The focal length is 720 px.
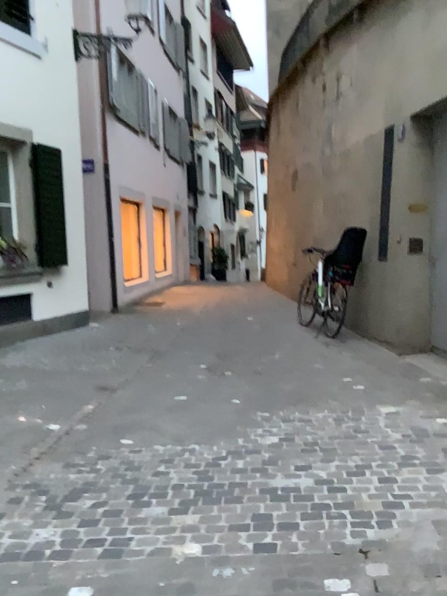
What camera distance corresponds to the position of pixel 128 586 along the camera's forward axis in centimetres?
269

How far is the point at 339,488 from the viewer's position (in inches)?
142

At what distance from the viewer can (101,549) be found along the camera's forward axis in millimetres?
3038

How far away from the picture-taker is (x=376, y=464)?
12.9ft

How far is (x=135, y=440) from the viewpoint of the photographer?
456 centimetres

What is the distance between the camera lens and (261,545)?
2.97 m

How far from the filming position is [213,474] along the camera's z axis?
392 centimetres

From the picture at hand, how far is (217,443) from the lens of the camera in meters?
4.43

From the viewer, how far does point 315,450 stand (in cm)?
422
